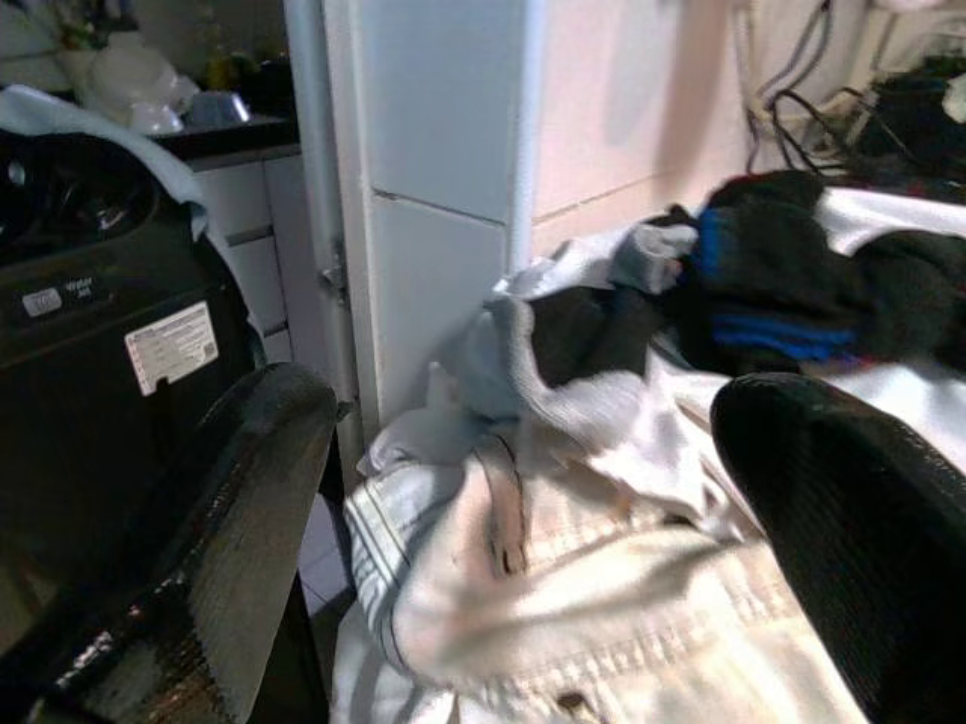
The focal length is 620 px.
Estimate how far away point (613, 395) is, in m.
0.186
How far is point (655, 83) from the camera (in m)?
0.446
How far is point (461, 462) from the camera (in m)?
0.249
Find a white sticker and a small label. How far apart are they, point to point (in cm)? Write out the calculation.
White sticker: at (171, 347), depth ≈ 44.1 cm
Small label: at (41, 302), depth ≈ 36.8 cm
Difference in the image plane ≈ 4.8 cm
Depth difference = 44.1 - 36.8 = 7.3 cm
Straight-line distance = √(difference in the image plane² + depth difference²) = √(4.8² + 7.3²) = 8.7 cm
